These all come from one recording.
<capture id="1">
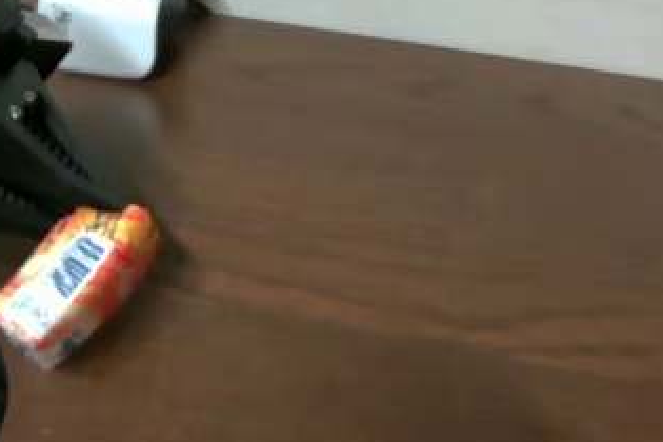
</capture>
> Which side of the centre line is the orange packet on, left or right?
left
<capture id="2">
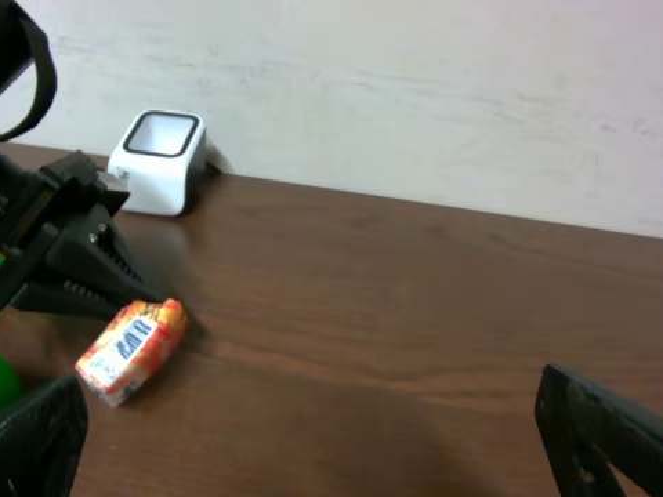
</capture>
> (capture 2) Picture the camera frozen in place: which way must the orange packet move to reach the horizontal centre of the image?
right
